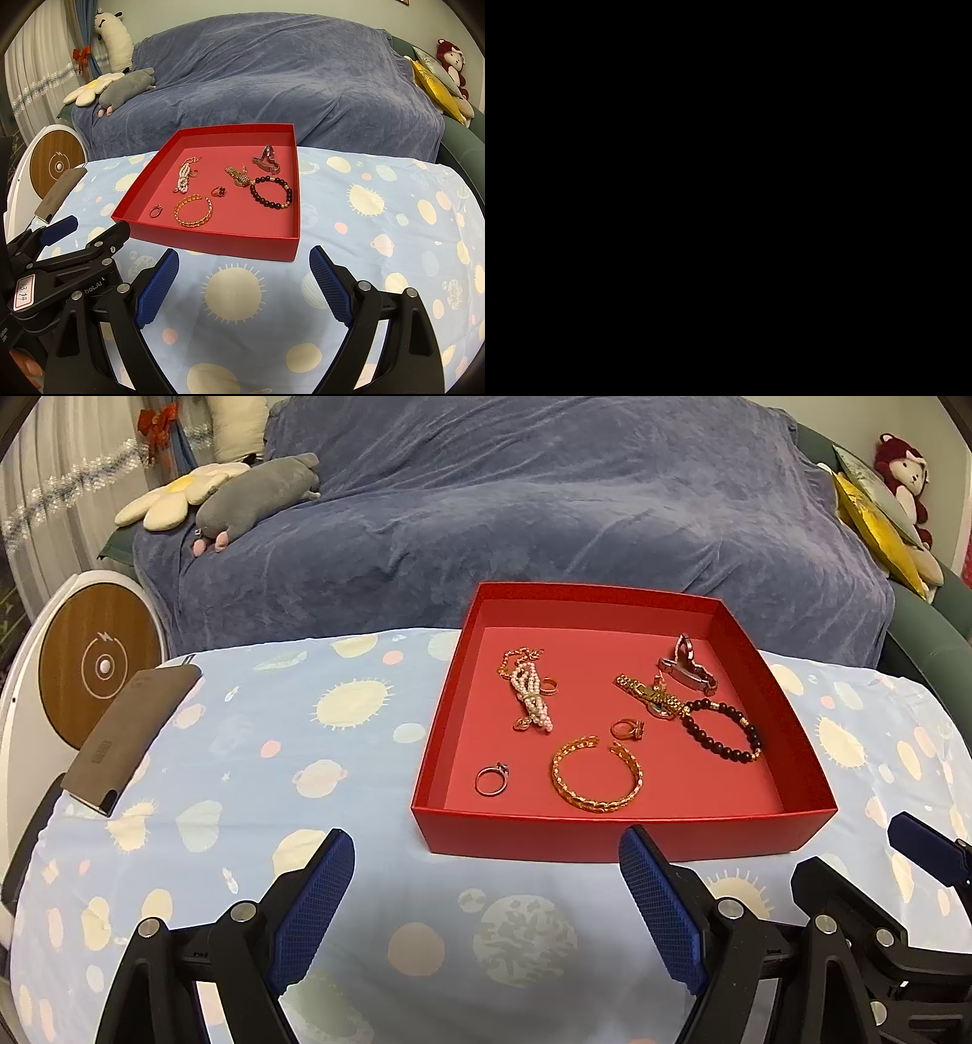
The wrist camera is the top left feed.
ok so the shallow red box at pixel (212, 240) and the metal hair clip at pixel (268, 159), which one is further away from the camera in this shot metal hair clip
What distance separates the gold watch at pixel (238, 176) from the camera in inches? 11.5
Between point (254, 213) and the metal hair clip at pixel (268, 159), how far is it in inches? 4.7
